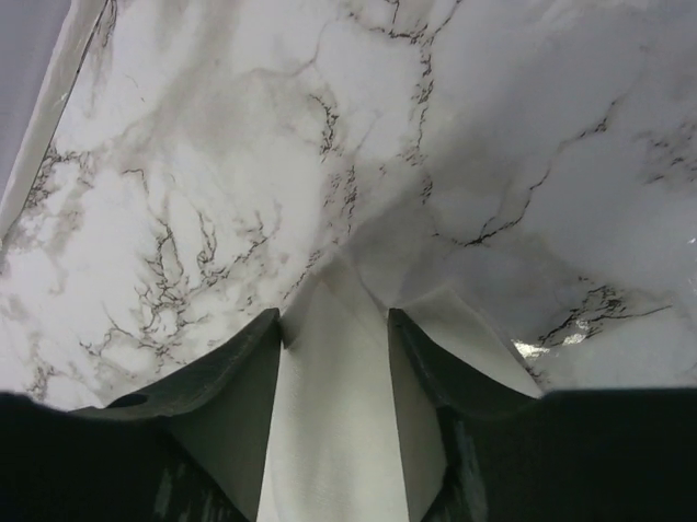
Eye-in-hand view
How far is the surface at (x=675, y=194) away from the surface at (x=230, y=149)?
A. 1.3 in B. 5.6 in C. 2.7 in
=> B
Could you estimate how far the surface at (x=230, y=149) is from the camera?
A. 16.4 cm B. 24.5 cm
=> A
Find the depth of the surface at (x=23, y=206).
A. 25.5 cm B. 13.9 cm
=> A
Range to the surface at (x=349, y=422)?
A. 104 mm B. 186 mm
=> B
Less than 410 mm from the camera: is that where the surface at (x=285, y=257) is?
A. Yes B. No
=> A
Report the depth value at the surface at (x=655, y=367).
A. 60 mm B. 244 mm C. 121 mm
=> C
